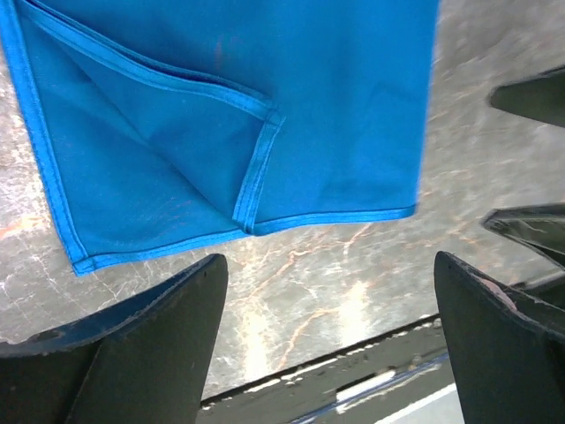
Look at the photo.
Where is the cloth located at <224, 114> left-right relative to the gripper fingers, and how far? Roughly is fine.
6 centimetres to the left

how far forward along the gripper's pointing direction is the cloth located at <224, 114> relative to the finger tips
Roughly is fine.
10 centimetres

